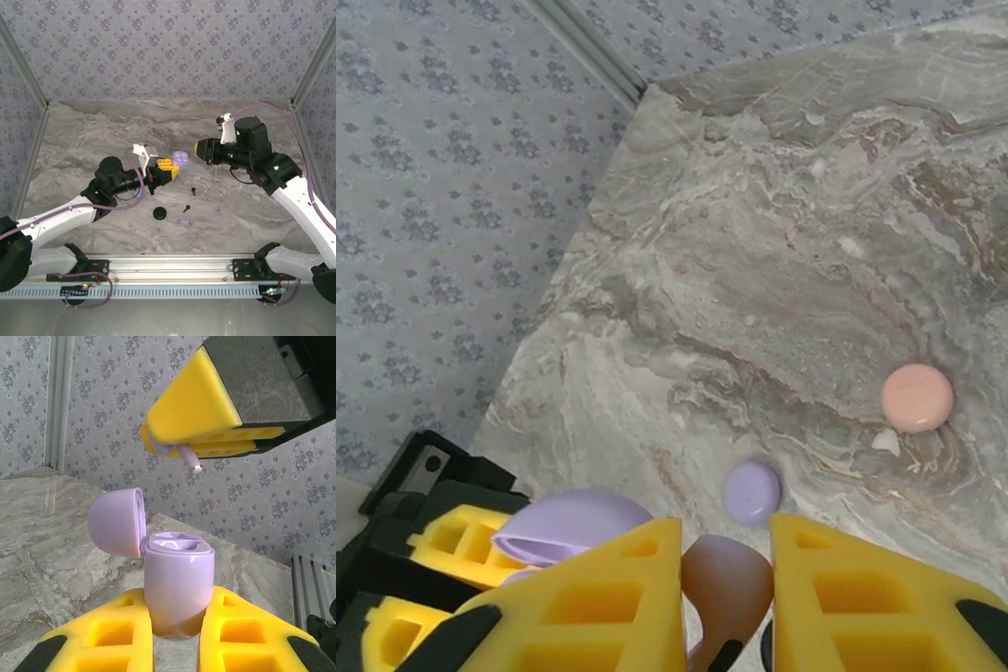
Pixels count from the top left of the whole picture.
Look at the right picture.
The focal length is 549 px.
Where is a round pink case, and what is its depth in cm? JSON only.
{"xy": [917, 398], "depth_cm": 37.7}
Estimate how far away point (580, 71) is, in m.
0.80
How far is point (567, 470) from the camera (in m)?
0.58
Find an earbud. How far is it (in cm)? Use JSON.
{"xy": [727, 583], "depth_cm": 8.6}
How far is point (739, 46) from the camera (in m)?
0.70
